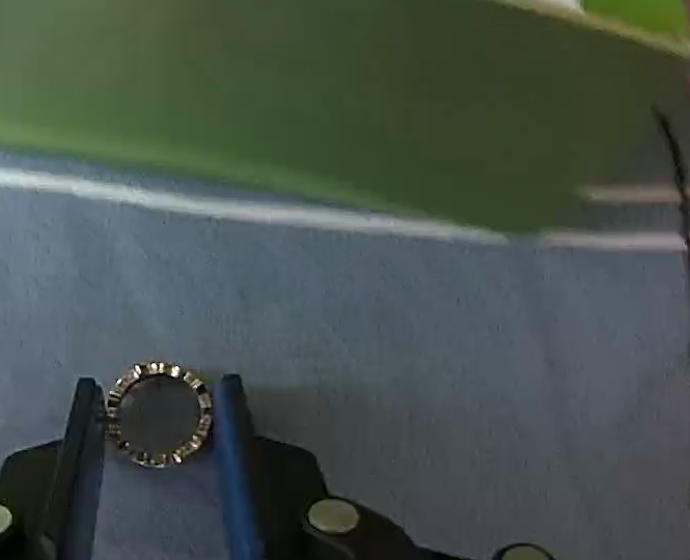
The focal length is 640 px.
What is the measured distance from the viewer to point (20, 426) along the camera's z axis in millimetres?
119

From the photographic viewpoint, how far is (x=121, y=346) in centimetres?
12.9

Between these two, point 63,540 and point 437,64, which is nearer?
point 63,540

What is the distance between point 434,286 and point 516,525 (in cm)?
5.7

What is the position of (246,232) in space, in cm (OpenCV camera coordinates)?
(-2.2, -1.1, 14.3)

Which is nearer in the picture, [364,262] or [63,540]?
[63,540]

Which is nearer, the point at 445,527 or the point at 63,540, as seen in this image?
the point at 63,540

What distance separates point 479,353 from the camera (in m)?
0.143

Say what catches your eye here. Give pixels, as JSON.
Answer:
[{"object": "studded ring", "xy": [159, 415]}]

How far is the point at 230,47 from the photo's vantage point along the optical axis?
9.8 centimetres

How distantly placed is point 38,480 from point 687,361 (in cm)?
15.2

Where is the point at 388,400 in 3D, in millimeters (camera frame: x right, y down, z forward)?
(10, 26, 135)

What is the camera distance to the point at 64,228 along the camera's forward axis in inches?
5.34

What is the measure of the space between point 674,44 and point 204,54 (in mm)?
79

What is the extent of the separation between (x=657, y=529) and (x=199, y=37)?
148 millimetres

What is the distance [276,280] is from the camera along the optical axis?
14.0 centimetres

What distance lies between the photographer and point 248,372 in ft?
0.434

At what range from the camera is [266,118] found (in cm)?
11.8
